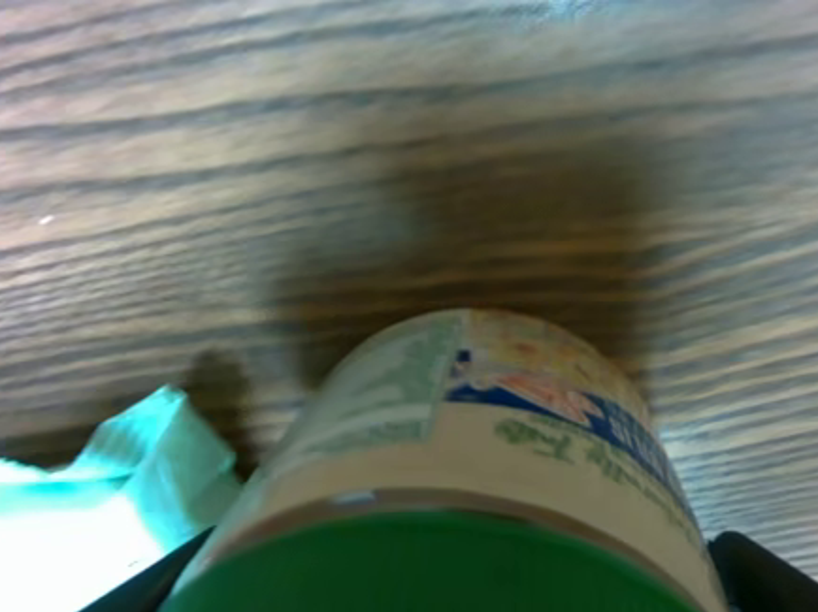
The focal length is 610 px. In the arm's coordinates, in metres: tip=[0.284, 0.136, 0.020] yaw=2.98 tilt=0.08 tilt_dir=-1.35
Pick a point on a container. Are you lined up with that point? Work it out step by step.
Container: pixel (457, 537)
Spot straight below the gripper: (487, 462)
Error right in the picture ≈ -0.002 m
Error up in the picture ≈ 0.028 m, after correcting for the viewing angle (in raw pixels, the point is below the landing spot)
Picture right, in the arm's axes = (cos(yaw), sin(yaw)) = (cos(2.98), sin(2.98)) = (-0.987, 0.161)
Picture up, in the arm's axes = (-sin(yaw), cos(yaw)) = (-0.161, -0.987)
Move = error right × picture right + error up × picture up = -0.002 × (-0.987, 0.161) + 0.028 × (-0.161, -0.987) = (-0.003, -0.028) m
New position = tip + move = (0.284, 0.136) + (-0.003, -0.028) = (0.281, 0.108) m
Length of the move = √((-0.003)² + (-0.028)²) = 0.028 m
Lined up (within 0.02 m)? 0.028 ≥ 0.02, so no
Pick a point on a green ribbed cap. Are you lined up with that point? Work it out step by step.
Green ribbed cap: pixel (389, 594)
Spot straight below the gripper: (487, 462)
Error right in the picture ≈ -0.007 m
Error up in the picture ≈ 0.026 m, after correcting for the viewing angle (in raw pixels, the point is below the landing spot)
Picture right, in the arm's axes = (cos(yaw), sin(yaw)) = (cos(2.98), sin(2.98)) = (-0.987, 0.161)
Picture up, in the arm's axes = (-sin(yaw), cos(yaw)) = (-0.161, -0.987)
Move = error right × picture right + error up × picture up = -0.007 × (-0.987, 0.161) + 0.026 × (-0.161, -0.987) = (0.003, -0.027) m
New position = tip + move = (0.284, 0.136) + (0.003, -0.027) = (0.287, 0.109) m
Length of the move = √(0.003² + (-0.027)²) = 0.027 m
Lined up (within 0.02 m)? 0.027 ≥ 0.02, so no
